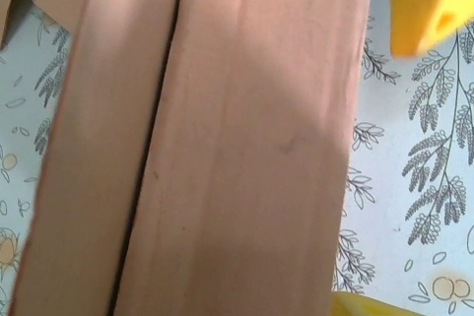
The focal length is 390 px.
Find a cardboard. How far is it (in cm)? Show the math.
Location: (101, 127)
Opposite edges: (43, 163), (137, 185)
Apparent size = sqrt((137 - 43)**2 + (185 - 163)**2) = 97 px
Actual size ~ 1.7 cm
Distance = focal length * actual size / apparent size = 390 * 1.7 / 97 = 6.8 cm
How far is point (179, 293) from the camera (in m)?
0.07
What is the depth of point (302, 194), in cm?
7.2
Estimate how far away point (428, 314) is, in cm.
15.2
